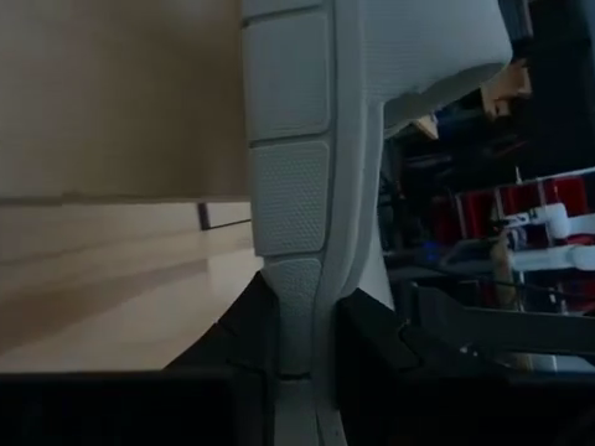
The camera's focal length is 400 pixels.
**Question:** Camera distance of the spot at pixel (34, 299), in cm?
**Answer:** It's roughly 22.6 cm from the lens.

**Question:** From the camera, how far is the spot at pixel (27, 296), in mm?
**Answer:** Approximately 223 mm.

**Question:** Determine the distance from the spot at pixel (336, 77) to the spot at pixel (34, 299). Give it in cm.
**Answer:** Around 23.0 cm, point to point.

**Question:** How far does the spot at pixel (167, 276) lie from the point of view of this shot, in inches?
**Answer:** It's about 12.7 in away.

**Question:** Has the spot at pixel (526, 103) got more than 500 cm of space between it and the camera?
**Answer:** no

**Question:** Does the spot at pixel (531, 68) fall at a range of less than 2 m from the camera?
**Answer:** no

